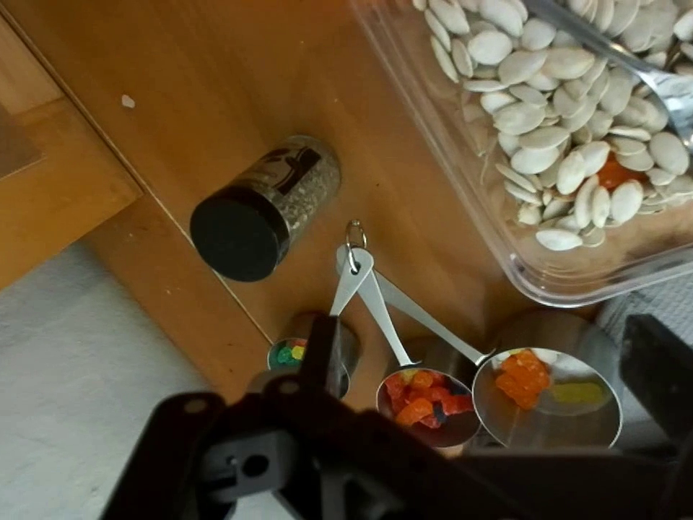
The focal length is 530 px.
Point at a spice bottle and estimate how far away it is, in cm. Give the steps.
Pixel: (250, 221)
Edge pixels: (243, 172), (295, 241)
Apparent size = √((295 - 243)² + (241 - 172)²) = 86 px
Physical size ≈ 4.1 cm
Depth = focal length × physical size / apparent size = 530 × 4.1 / 86 = 25.3 cm
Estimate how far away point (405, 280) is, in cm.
33.6
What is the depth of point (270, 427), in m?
0.110
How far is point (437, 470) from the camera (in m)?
0.082
